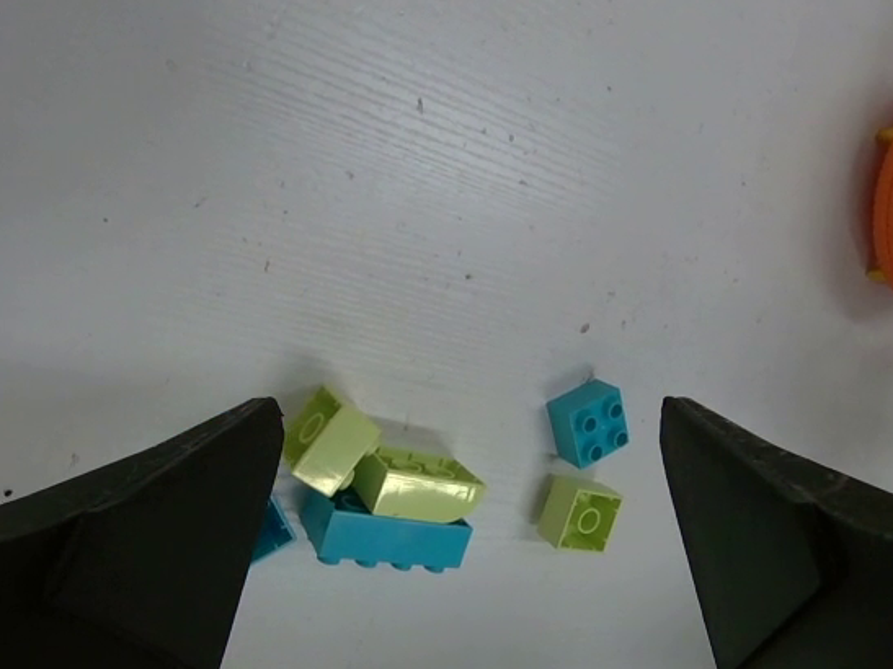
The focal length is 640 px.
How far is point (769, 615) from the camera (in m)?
0.09
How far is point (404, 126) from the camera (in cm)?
25.2
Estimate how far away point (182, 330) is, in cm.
22.9
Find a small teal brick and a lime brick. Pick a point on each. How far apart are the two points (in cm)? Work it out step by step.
Small teal brick: pixel (590, 426), depth ≈ 30.5 cm
Lime brick: pixel (332, 434), depth ≈ 23.3 cm
Offset across the image ≈ 10.5 cm
Depth offset = 30.5 − 23.3 = 7.2 cm
Total distance = √(offset across the image² + depth offset²) = √(10.5² + 7.2²) = 12.7 cm
